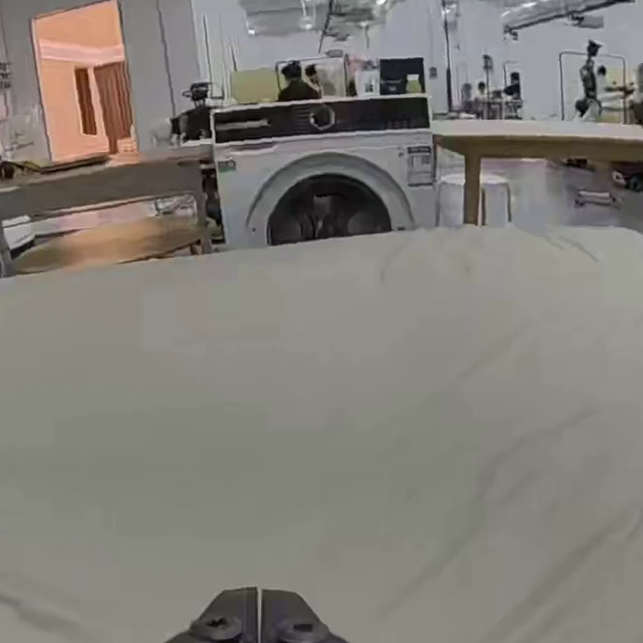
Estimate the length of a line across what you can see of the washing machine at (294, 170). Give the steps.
Real size ≈ 57.9 cm
Edges: (217, 178), (433, 158)
Apparent size = √((433 − 217)² + (178 − 158)²) = 217 px
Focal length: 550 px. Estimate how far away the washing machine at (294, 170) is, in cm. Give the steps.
Depth = focal length × real size ÷ apparent size = 550 × 57.9 ÷ 217 = 146.8 cm
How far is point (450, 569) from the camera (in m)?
0.305
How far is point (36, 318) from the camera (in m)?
0.823
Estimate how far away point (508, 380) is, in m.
0.495
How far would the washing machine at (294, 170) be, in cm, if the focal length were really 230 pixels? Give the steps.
Depth = focal length × real size ÷ apparent size = 230 × 57.9 ÷ 217 = 61.4 cm
